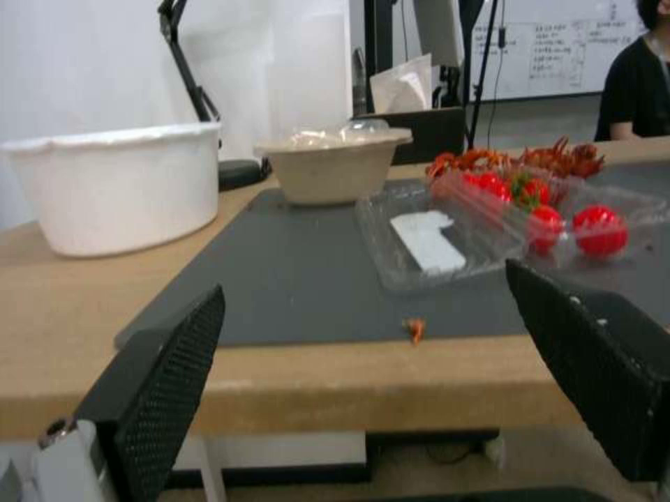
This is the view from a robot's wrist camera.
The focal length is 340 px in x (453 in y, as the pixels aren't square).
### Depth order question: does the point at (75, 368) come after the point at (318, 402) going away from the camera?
yep

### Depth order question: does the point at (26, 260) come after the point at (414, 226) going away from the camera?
yep

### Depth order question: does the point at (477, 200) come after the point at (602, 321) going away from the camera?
yep

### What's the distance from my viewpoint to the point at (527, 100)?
approximately 2431 mm

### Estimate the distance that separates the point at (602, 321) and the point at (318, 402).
approximately 127 mm

